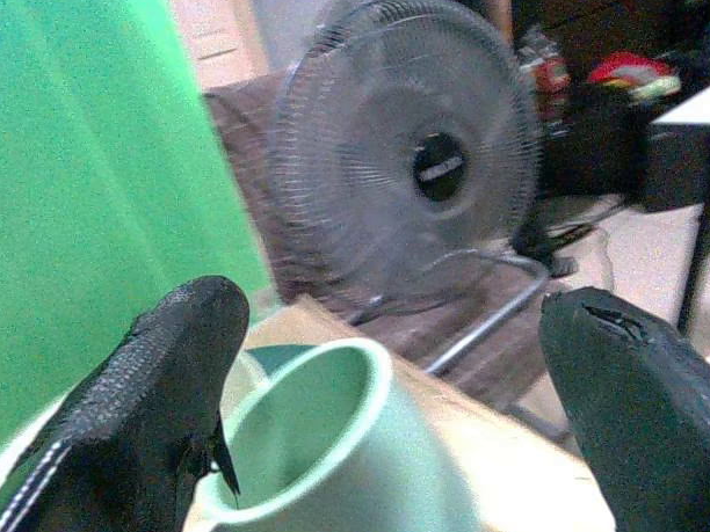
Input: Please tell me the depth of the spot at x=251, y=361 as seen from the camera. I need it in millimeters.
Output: around 261 millimetres
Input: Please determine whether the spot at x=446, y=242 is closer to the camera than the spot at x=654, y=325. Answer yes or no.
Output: no
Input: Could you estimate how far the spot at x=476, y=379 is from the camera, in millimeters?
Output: around 694 millimetres
